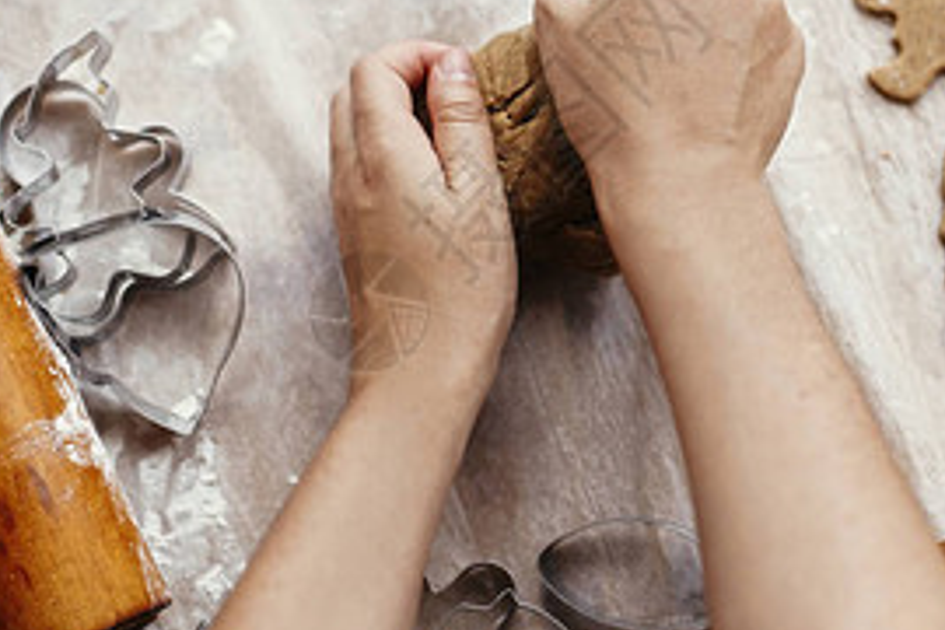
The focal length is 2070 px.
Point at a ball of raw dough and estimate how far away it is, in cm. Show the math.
Location: (537, 159)
Edges: (498, 36), (579, 267)
Size in pixels = √((579 - 498)² + (267 - 36)²) = 245 px
Actual size ≈ 8.3 cm
Depth = focal length · actual size / size in pixels = 2070 · 8.3 / 245 = 70.1 cm
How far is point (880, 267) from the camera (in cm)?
74.8
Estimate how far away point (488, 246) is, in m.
0.689
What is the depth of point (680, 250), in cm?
65.8
